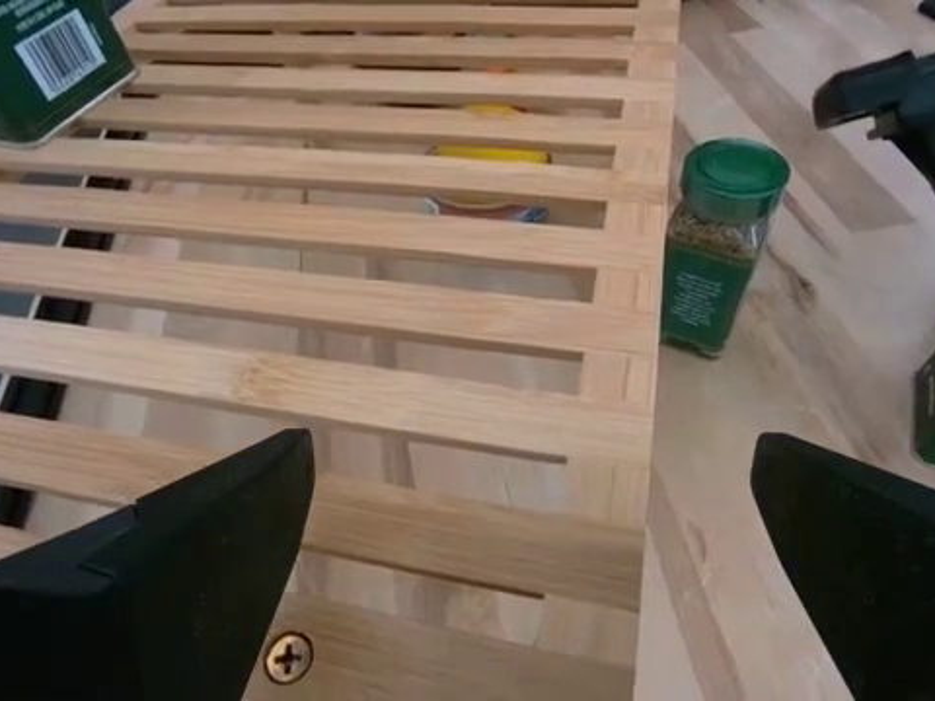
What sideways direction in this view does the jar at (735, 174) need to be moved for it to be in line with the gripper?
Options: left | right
left
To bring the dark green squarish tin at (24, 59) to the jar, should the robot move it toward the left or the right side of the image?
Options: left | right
right
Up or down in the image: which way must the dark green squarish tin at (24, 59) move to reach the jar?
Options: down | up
down
